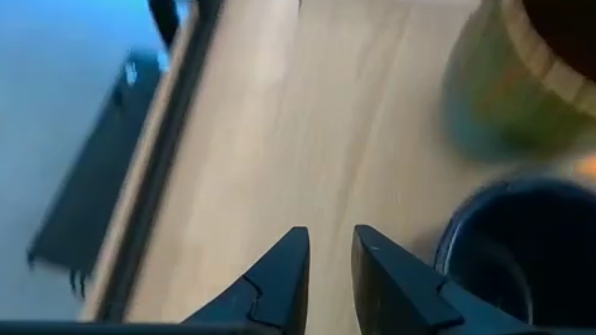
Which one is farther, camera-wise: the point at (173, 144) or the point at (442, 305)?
That's the point at (173, 144).

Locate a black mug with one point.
(543, 262)

